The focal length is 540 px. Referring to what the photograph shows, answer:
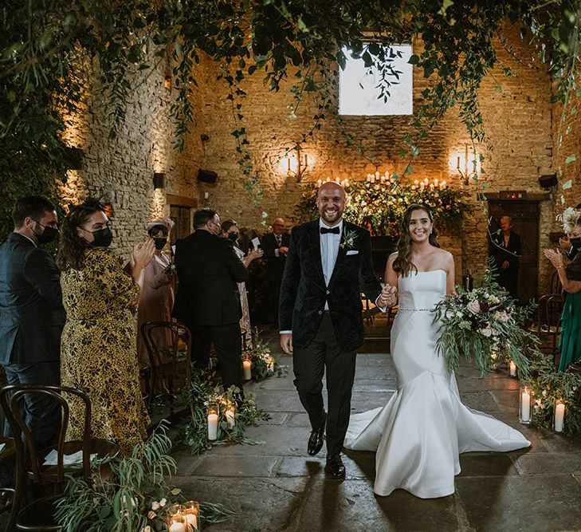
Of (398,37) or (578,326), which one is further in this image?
(578,326)

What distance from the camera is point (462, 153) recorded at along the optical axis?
11484mm

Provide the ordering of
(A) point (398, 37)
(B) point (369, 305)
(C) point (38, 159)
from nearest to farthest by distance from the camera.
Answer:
(A) point (398, 37), (C) point (38, 159), (B) point (369, 305)

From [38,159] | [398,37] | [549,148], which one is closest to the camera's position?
[398,37]

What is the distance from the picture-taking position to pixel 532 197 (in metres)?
11.4

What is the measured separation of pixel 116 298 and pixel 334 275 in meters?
1.32

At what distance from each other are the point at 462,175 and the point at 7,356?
10.1 meters

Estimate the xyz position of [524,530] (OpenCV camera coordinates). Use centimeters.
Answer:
(116, 131, 269)

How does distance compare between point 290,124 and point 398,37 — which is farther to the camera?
point 290,124

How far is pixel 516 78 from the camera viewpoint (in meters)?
11.4

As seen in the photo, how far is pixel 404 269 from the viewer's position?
3.68 m

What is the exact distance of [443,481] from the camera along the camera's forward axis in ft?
10.1

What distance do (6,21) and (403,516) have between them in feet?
11.1

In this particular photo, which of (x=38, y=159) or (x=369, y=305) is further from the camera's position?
(x=369, y=305)

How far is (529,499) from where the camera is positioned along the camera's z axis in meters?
3.02

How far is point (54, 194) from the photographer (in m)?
5.16

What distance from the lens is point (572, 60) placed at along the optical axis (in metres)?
2.33

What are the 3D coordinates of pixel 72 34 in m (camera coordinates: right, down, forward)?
(-0.93, -0.98, 2.31)

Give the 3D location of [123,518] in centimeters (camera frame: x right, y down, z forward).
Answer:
(-71, 108, 232)

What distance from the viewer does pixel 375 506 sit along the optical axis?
9.75ft

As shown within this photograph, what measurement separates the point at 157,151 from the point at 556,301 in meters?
6.69

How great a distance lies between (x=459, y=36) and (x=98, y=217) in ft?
7.20

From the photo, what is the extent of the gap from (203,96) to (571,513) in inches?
422
